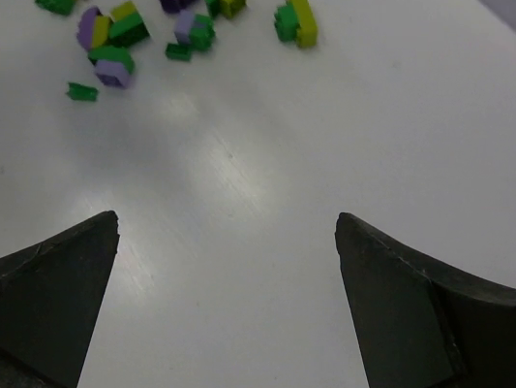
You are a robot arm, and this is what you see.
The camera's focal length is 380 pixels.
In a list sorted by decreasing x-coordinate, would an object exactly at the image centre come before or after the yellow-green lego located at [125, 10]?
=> before
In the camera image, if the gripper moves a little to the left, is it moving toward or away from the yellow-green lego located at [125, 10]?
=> toward
